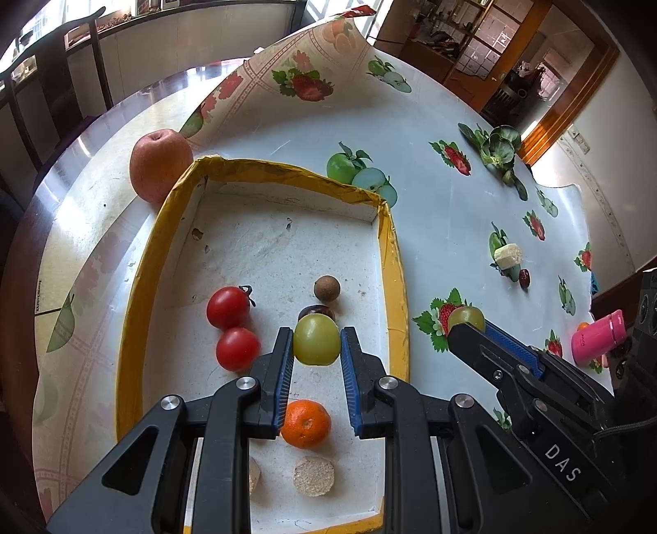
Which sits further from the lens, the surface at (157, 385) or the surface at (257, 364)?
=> the surface at (157, 385)
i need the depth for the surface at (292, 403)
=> 0.156 m
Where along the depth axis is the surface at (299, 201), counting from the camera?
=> 0.241 m
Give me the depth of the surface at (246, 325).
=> 0.188 m
